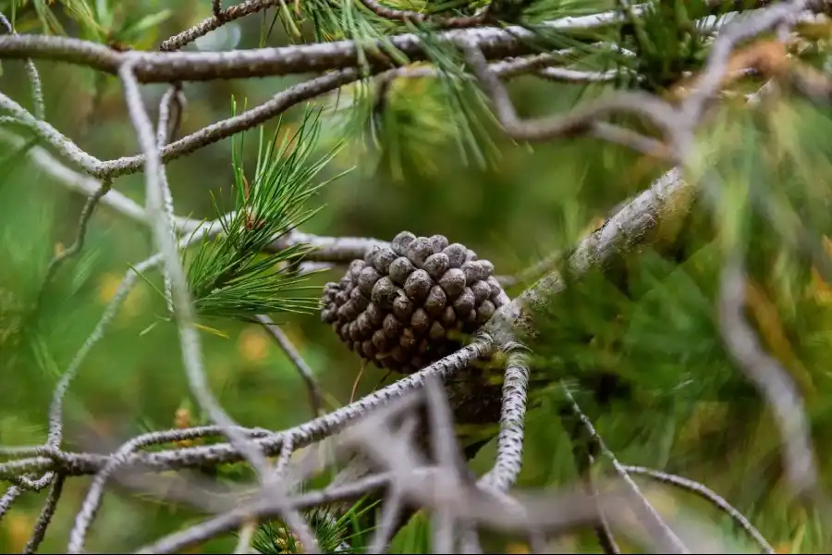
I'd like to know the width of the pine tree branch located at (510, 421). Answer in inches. To grasp the pine tree branch located at (510, 421), the gripper must open about 0.4 in.
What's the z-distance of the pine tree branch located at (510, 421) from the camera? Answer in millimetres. Relative to the camera, the pine tree branch located at (510, 421) sits at a depth of 421 mm.
